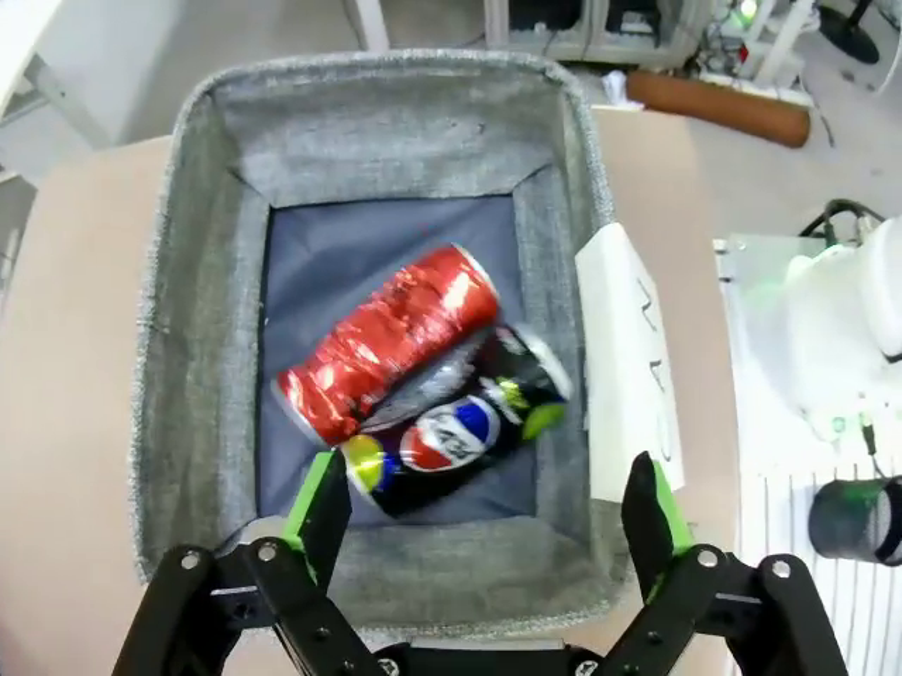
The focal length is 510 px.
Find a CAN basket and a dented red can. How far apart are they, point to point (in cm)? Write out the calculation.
CAN basket: at (190, 282), depth ≈ 26.7 cm
Dented red can: at (388, 345), depth ≈ 25.5 cm
Gap across the image ≈ 12.4 cm
Depth gap = 26.7 - 25.5 = 1.2 cm
Distance = sqrt(gap across the image^2 + depth gap^2) = sqrt(12.4^2 + 1.2^2) = 12.5 cm
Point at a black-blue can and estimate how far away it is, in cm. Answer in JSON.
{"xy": [458, 437], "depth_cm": 25.1}
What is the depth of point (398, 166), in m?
0.313
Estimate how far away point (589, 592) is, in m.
0.206
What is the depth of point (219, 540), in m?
0.259
